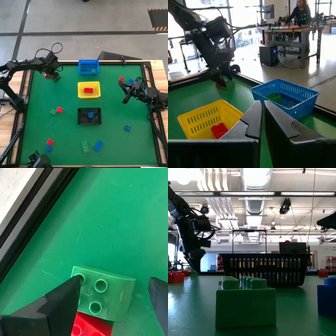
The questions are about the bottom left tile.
Relative to the end effector, the red block located at (89, 330) falls on the left.
To line up on the red block located at (89, 330), the camera view shows the gripper should go down.
Lining the jaws up with the green block located at (101, 294) requires a translation of 1 centimetre to the left and 1 centimetre down.
